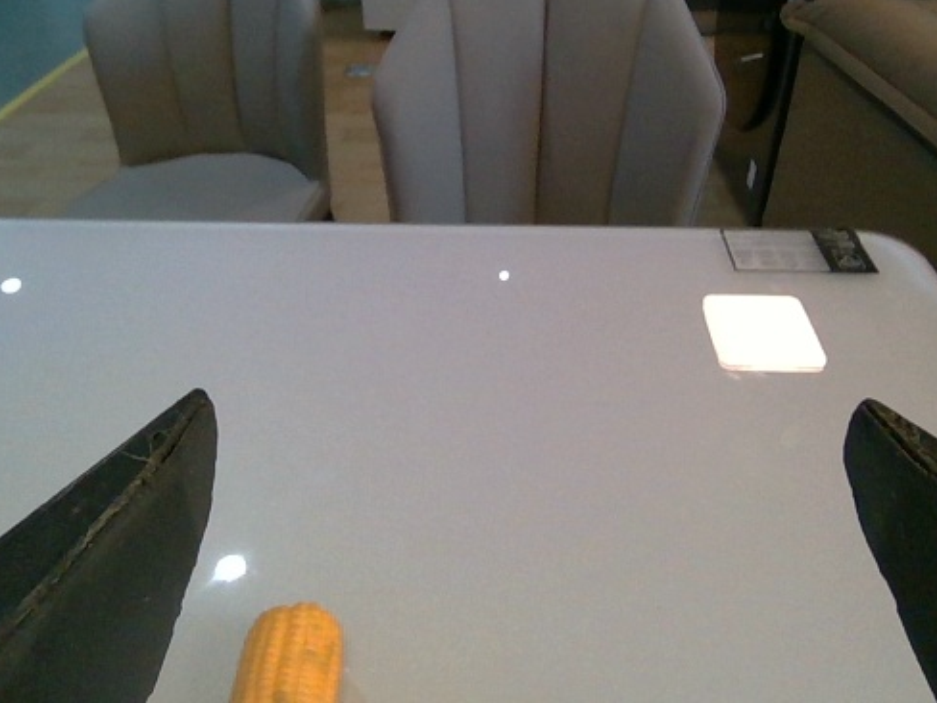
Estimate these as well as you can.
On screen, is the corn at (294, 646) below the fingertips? yes
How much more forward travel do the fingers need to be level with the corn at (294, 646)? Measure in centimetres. 14.2 cm
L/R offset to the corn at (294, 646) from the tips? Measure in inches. left: 3.6 in
